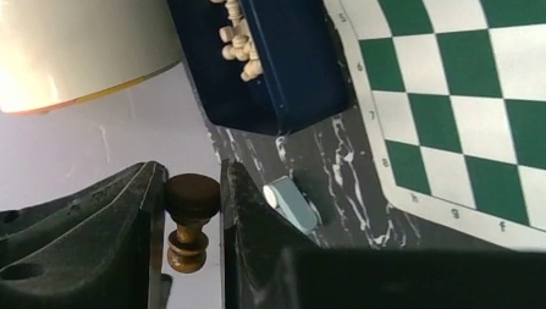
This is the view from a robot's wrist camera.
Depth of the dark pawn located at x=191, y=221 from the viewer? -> 0.143 metres.
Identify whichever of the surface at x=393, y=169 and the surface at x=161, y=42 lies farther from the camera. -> The surface at x=161, y=42.
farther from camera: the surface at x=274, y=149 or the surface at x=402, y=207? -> The surface at x=274, y=149.
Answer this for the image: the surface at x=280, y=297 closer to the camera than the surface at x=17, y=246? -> Yes.
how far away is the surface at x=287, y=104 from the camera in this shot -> 0.390 metres.
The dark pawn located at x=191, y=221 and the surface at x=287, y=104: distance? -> 0.255 metres.
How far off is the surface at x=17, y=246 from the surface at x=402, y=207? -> 0.276 metres.
